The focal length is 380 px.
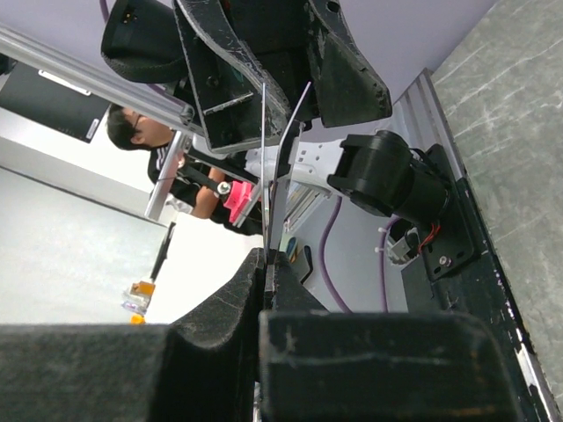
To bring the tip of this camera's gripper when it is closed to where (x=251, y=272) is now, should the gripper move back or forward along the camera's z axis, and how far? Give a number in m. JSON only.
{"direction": "back", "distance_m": 0.038}

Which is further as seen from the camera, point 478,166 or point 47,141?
point 47,141

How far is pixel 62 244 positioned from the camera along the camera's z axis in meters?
2.835

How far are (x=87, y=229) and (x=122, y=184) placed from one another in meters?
0.432

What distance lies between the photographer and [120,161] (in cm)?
305.2

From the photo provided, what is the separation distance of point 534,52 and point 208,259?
2.847 m

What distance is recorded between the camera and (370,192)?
41.2cm

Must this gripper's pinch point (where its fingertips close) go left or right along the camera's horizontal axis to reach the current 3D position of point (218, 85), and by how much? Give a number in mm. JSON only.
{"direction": "left", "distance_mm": 30}

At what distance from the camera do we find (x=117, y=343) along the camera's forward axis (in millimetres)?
32

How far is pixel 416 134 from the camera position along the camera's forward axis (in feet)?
2.007

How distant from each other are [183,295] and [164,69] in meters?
2.793

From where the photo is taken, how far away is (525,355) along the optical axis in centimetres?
31.9

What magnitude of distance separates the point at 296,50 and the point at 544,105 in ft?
1.057

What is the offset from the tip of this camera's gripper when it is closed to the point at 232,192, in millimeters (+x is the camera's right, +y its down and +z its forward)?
(-186, -92, 1349)

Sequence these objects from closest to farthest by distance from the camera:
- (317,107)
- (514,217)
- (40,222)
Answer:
(317,107)
(514,217)
(40,222)

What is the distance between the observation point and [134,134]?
163.5 cm

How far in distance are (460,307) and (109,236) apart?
9.823ft

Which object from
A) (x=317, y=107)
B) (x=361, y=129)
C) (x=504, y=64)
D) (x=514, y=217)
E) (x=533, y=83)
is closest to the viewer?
(x=317, y=107)

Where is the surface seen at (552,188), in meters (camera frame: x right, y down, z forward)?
(0.258, -0.021, 0.357)

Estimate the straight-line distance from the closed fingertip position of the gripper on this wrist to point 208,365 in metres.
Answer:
0.103

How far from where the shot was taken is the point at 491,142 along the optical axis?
17.79 inches

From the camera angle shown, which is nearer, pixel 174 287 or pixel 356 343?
pixel 356 343

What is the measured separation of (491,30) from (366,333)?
642mm

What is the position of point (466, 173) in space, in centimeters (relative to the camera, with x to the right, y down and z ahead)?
(23.4, -4.7, 47.6)

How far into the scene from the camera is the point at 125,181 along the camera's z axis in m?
3.010

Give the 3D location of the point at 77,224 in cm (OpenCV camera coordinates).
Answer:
(-156.2, 10.4, 293.1)

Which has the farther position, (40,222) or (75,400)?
(40,222)
